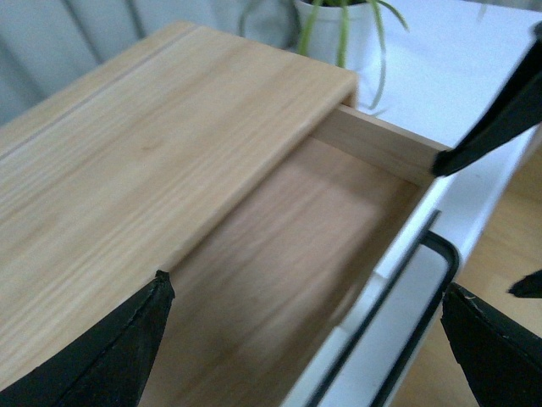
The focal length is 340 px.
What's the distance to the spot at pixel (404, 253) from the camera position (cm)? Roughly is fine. 22cm
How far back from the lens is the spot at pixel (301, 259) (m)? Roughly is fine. 0.29m
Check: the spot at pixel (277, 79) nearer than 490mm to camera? Yes
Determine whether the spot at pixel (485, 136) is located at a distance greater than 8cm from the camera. Yes
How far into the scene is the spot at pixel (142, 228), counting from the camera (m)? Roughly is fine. 0.23m
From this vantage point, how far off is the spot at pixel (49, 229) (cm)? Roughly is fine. 24cm
